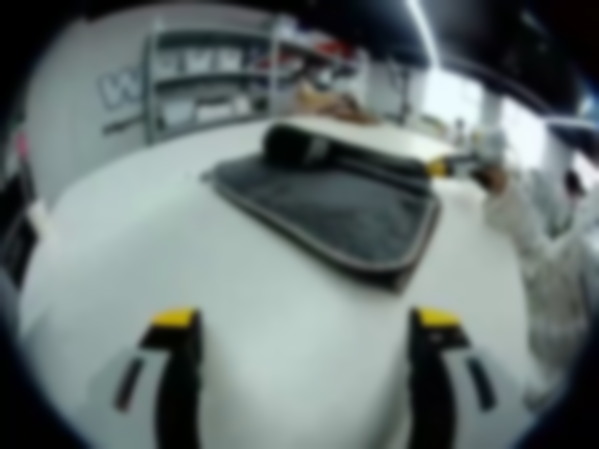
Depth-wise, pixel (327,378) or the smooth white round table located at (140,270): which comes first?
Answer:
Pixel (327,378).
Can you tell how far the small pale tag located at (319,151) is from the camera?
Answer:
About 330 mm.
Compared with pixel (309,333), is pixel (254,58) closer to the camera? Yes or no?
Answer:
No.
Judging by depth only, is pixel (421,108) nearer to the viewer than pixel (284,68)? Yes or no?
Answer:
No.
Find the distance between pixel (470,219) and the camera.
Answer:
About 269 mm.
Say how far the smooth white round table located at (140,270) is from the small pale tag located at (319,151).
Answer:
About 319 mm.
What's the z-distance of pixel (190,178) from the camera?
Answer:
About 326 mm.
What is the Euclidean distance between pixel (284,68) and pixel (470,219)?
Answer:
About 3209 mm.
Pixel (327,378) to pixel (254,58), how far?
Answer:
About 3444 mm.
